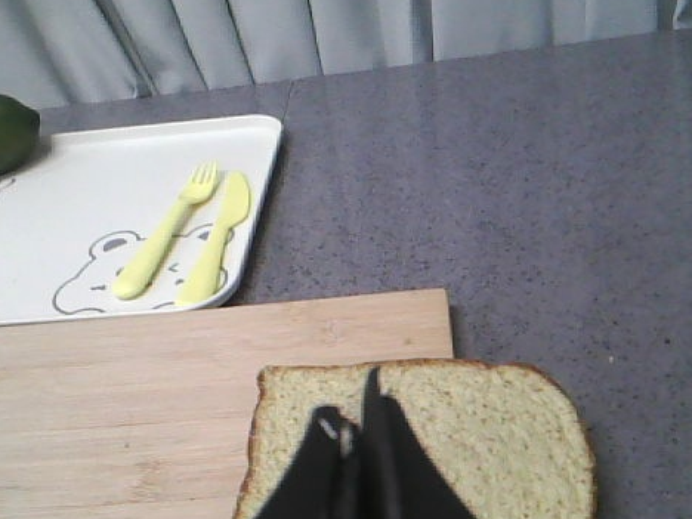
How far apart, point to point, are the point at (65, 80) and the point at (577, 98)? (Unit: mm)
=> About 511 mm
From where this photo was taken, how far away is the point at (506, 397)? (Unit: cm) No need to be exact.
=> About 32 cm
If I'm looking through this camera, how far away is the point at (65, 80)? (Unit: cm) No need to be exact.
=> About 76 cm
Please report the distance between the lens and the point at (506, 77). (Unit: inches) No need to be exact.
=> About 26 in
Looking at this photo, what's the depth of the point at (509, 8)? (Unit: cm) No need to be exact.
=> About 69 cm
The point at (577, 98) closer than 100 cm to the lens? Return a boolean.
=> True
